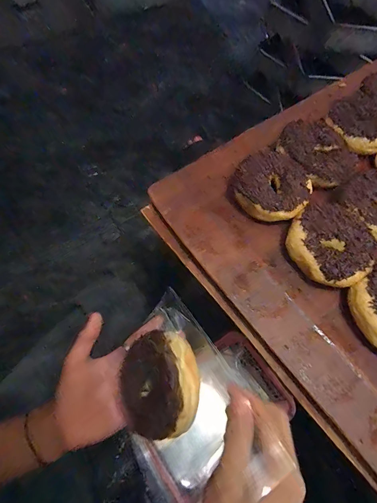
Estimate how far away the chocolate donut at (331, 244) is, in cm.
34.1
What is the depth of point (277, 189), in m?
0.352
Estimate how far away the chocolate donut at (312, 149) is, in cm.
39.8
